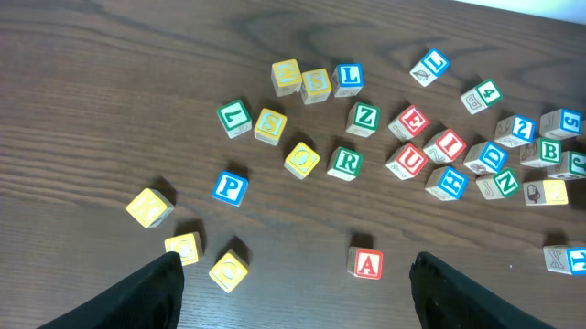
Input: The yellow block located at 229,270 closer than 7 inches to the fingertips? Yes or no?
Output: No.
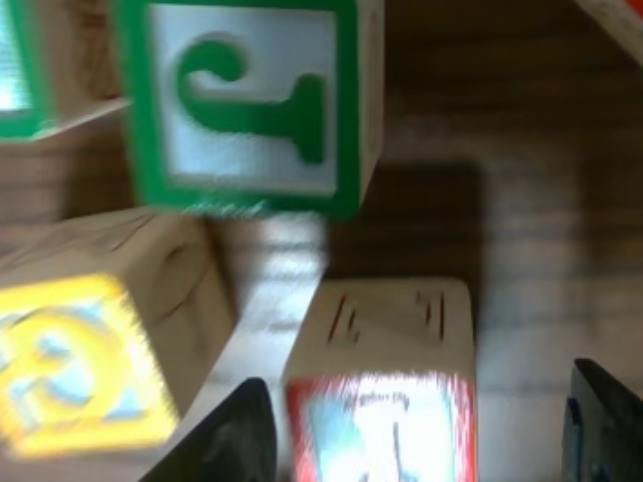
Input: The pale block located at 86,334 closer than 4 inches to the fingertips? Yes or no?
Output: Yes.
